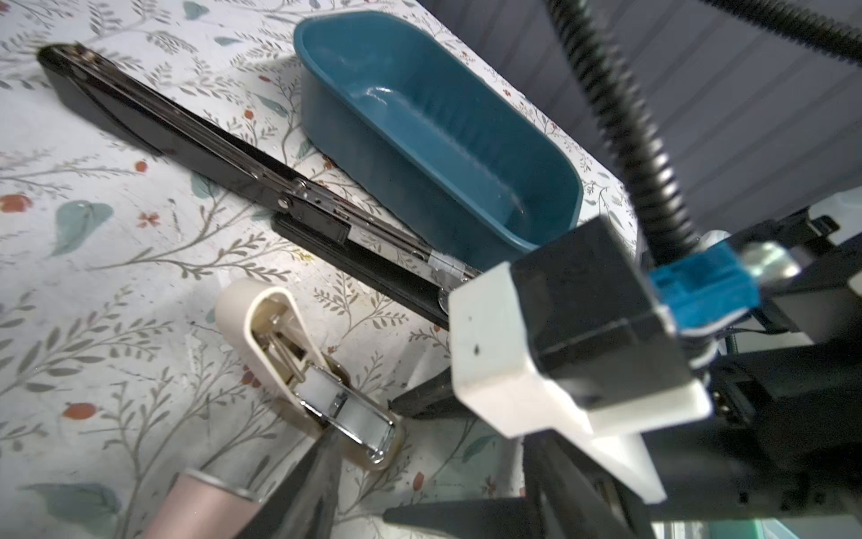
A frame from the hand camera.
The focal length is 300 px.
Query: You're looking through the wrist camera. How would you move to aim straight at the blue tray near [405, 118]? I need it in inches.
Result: left: 0.9 in, up: 3.0 in
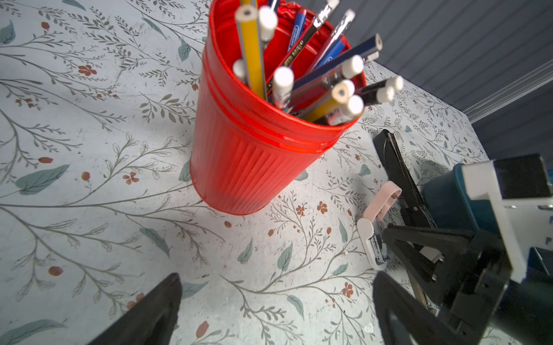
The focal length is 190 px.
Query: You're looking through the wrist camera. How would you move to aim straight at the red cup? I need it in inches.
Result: left: 0.4 in, up: 2.1 in
